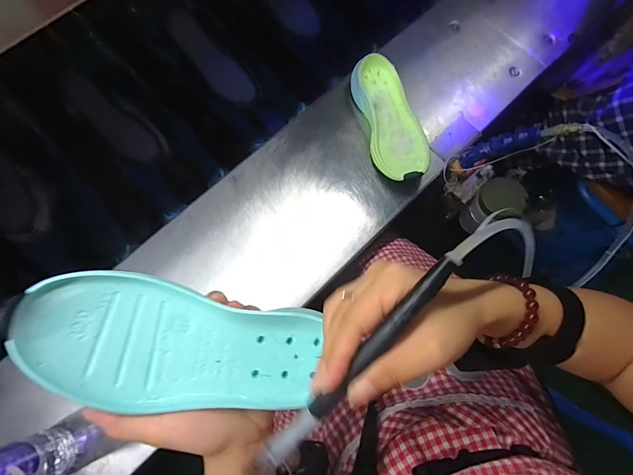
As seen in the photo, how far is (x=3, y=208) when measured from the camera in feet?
1.64

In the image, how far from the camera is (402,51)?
1.972 feet

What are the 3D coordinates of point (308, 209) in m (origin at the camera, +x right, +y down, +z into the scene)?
(-0.011, -0.045, 0.534)

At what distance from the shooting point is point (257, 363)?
0.869 feet

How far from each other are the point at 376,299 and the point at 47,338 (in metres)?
0.20

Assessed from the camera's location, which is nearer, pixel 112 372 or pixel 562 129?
pixel 112 372

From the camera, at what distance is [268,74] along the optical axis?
660 mm

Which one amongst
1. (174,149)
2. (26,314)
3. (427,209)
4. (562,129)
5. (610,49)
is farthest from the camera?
(610,49)

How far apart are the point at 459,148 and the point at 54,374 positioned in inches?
22.33

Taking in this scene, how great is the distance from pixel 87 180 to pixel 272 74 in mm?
384

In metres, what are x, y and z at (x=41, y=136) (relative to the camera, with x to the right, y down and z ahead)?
(-0.484, -0.180, 0.629)

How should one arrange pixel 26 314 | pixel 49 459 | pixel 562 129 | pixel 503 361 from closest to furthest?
pixel 26 314 → pixel 503 361 → pixel 562 129 → pixel 49 459

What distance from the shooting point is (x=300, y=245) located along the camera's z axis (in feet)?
1.72

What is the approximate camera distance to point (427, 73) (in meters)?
0.59

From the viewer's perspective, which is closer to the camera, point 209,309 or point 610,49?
point 209,309

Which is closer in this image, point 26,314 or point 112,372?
point 26,314

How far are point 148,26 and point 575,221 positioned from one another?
1.25 m

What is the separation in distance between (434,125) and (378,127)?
0.340 feet

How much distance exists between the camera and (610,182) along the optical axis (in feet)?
2.30

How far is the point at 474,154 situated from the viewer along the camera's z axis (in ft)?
1.62

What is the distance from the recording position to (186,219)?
21.16 inches

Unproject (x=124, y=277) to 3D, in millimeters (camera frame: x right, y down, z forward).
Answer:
(-134, 28, 247)

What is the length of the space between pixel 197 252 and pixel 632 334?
0.51 m
